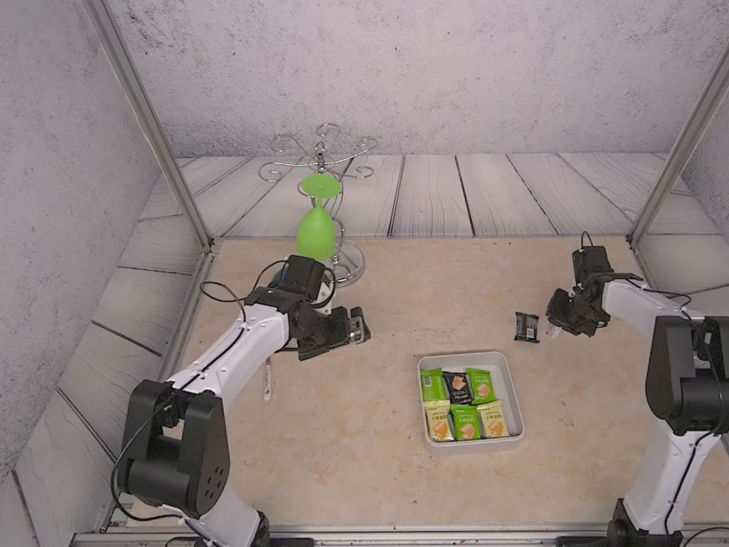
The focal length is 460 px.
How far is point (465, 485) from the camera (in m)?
0.832
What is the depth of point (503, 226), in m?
1.254
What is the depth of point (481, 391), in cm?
93.3
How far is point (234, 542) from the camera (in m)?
0.607
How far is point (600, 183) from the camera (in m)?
1.144
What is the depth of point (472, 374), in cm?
96.2
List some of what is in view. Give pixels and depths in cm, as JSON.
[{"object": "green cookie packet front", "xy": [467, 418], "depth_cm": 88.1}, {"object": "tall green cookie packet", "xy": [435, 389], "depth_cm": 92.0}, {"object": "yellow cookie packet", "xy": [438, 414], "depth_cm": 88.5}, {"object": "left aluminium frame post", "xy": [157, 132], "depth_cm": 100.2}]
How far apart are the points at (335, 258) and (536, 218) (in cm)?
55.4
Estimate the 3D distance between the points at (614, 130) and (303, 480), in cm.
99.0
